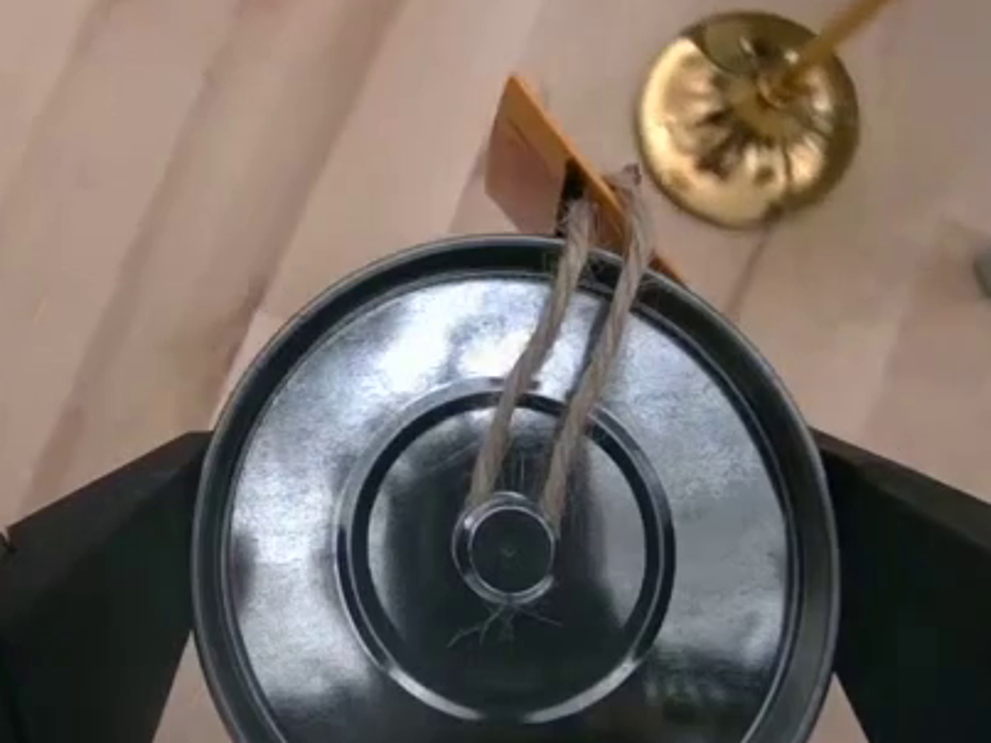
the silver tin can at (515, 522) fingertip range: 1.8 cm
